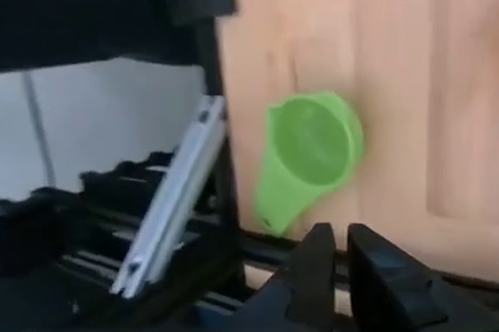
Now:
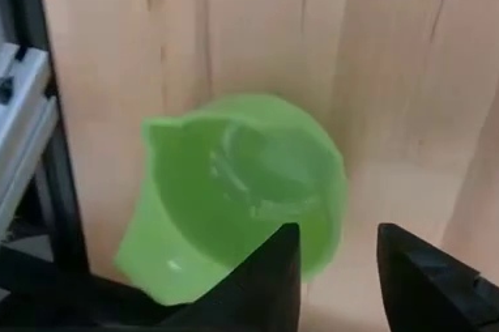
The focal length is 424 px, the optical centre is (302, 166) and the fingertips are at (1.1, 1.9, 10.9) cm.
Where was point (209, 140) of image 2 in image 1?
[298, 119]
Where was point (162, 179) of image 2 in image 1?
[276, 138]
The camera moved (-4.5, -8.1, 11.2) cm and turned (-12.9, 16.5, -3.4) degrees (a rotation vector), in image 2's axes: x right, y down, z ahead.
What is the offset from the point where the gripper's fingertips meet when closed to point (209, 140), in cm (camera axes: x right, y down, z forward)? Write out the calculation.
In image 1: (298, 119)
Lens distortion: small
With the camera's turn undone = (298, 119) rotated by (12.9, -16.5, 3.4) degrees = (174, 9)
Disparity in y = 9 − 140 = -131 px
Pixels from centre = 9 − 166 = -157 px
Depth = (focal length × move down − pixels from centre × move ahead) ÷ disparity = (424 × (-8.1) − (-157) × 11.2) ÷ (-131) = (-3434.4 − (-1758.4)) ÷ (-131) = -1676 ÷ (-131) = 12.8 cm
Right of the camera = (x − centre x) × depth ÷ focal length = (209 − 302) × 12.8 ÷ 424 = -2.8 cm
Down from the camera = (y − centre y) × depth ÷ focal length = (140 − 166) × 12.8 ÷ 424 = -0.8 cm
Offset = (right, down, depth) − fingertips = (-2.8, -0.8, 12.8) − (1.1, 1.9, 10.9) = (-3.9, -2.7, 1.9) cm
Between the fingers? no
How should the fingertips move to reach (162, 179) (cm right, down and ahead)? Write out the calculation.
In image 1: (276, 138)
Lens distortion: small
With the camera's turn undone = (276, 138) rotated by (12.9, -16.5, 3.4) degrees = (148, 28)
Disparity in y = 28 − 179 = -151 px
Pixels from centre = 28 − 166 = -138 px
Depth = (focal length × move down − pixels from centre × move ahead) ÷ disparity = (424 × (-8.1) − (-138) × 11.2) ÷ (-151) = (-3434.4 − (-1545.6)) ÷ (-151) = -1888.8 ÷ (-151) = 12.5 cm
Right of the camera = (x − centre x) × depth ÷ focal length = (162 − 302) × 12.5 ÷ 424 = -4.1 cm
Down from the camera = (y − centre y) × depth ÷ focal length = (179 − 166) × 12.5 ÷ 424 = 0.4 cm
Offset = (right, down, depth) − fingertips = (-4.1, 0.4, 12.5) − (1.1, 1.9, 10.9) = (-5.2, -1.5, 1.6) cm
Between the fingers? no
